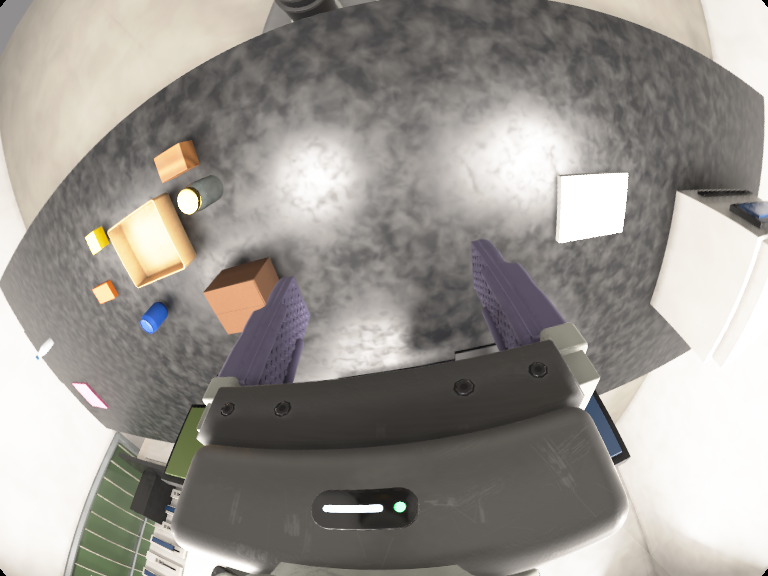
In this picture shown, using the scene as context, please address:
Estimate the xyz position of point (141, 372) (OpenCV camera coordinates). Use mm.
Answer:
(-1009, 352, 855)

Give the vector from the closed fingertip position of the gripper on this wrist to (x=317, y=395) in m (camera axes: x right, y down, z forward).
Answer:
(-0.017, 0.030, -0.089)

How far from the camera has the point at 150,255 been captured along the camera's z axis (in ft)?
1.90

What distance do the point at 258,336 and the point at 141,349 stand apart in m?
1.10

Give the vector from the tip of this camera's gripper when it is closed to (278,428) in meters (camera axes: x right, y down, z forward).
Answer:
(-0.025, 0.037, -0.096)

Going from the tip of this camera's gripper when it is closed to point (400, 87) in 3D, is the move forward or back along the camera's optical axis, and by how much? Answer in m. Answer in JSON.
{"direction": "forward", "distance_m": 0.274}

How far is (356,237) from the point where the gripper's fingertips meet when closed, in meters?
0.45

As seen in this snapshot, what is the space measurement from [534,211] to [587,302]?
0.37 m

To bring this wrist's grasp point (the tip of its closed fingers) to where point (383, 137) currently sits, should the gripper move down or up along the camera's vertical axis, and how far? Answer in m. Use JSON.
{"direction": "up", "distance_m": 0.274}

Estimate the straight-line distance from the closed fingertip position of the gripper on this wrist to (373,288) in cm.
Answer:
50.4

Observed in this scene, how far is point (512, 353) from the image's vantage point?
63 mm

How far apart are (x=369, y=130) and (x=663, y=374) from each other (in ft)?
12.95

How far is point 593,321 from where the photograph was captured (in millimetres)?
742

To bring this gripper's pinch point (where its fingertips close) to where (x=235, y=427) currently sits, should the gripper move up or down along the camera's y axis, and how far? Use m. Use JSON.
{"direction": "down", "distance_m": 0.039}

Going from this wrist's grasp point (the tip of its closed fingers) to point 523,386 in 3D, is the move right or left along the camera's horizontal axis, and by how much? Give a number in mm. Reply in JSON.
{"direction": "right", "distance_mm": 30}

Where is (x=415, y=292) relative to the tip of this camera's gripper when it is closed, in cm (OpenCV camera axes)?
(7.3, 1.5, 51.2)

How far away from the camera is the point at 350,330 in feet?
2.37

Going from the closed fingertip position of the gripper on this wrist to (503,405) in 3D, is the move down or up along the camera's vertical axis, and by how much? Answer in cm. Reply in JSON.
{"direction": "down", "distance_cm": 2.8}

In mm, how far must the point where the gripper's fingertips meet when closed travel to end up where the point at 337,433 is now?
105

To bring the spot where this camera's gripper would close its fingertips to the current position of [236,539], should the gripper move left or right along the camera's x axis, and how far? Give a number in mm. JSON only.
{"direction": "left", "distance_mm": 28}
